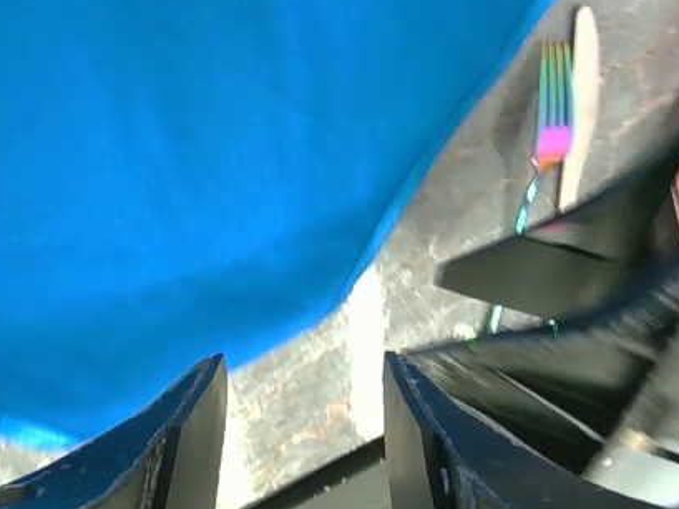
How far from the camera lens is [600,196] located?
0.272m

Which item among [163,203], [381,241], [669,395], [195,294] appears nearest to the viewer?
[669,395]

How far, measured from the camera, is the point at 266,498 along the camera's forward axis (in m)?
0.355

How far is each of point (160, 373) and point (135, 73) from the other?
4.80 inches

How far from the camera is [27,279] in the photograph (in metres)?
0.226

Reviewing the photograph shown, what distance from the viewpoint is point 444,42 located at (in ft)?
0.933

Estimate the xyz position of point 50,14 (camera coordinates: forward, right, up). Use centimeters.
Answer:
(19.7, -8.8, 7.3)

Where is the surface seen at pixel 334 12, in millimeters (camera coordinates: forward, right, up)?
(250, -2, 91)

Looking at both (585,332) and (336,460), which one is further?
(336,460)

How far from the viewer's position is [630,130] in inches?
15.16

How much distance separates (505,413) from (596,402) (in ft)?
0.110

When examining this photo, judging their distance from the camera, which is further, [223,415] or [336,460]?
[336,460]

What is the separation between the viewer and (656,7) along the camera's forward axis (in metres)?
0.351

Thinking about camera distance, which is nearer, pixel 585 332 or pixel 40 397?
pixel 585 332

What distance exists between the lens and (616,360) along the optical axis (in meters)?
0.214

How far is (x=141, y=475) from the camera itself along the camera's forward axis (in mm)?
79

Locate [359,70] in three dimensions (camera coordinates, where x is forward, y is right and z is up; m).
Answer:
(0.267, 0.008, 0.074)

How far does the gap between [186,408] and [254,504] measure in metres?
0.271

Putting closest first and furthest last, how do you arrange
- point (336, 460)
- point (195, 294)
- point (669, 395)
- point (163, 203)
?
point (669, 395), point (163, 203), point (195, 294), point (336, 460)

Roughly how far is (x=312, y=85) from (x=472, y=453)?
0.194 m

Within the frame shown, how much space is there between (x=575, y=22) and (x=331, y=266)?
16.6 cm

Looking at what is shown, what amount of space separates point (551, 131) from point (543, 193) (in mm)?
49

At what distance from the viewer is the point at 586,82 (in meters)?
0.340
